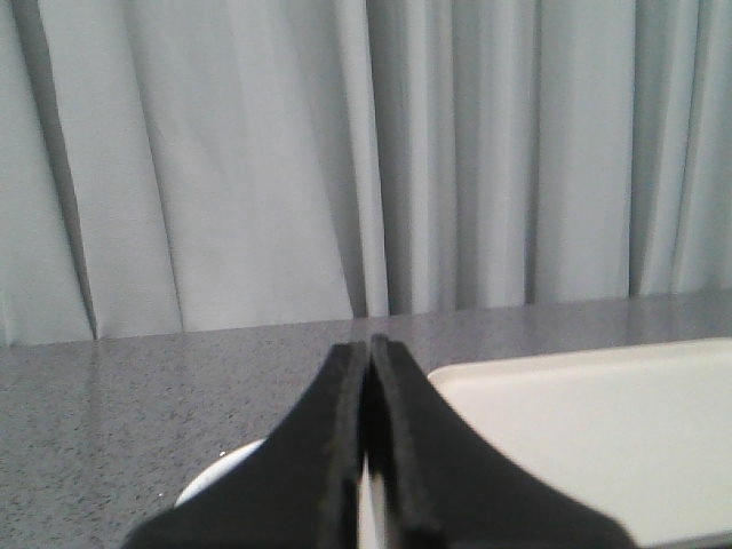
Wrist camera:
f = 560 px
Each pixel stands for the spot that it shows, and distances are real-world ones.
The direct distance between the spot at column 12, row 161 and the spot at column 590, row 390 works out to 573 millimetres.
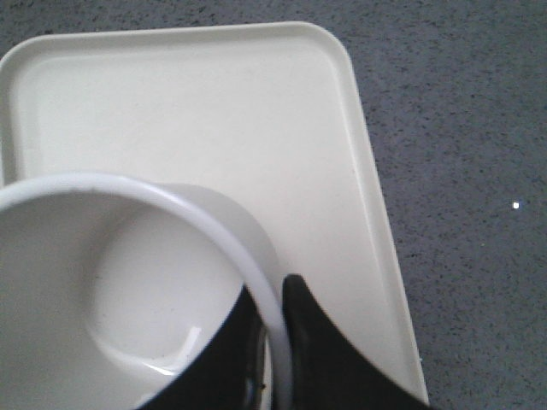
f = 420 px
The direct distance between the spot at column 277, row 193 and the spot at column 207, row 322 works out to 111 millimetres.
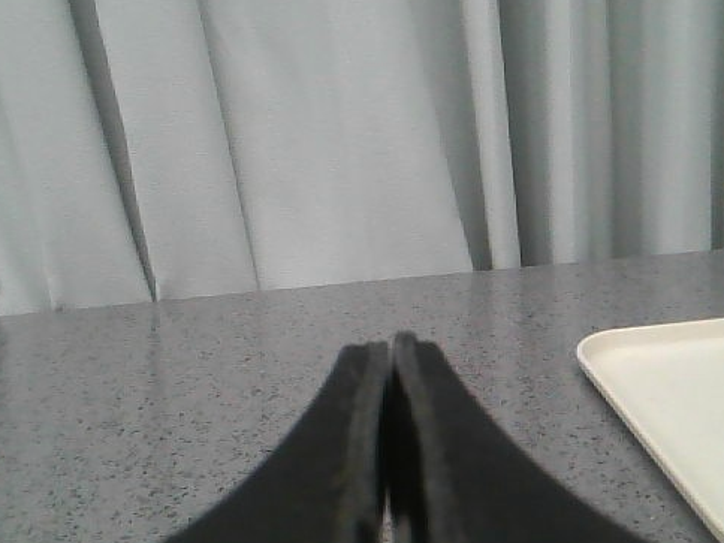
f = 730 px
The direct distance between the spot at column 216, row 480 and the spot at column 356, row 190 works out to 324 millimetres.
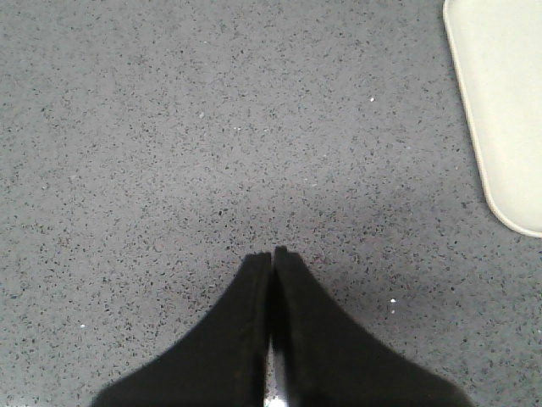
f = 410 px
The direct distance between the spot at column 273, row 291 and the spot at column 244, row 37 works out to 316 millimetres.
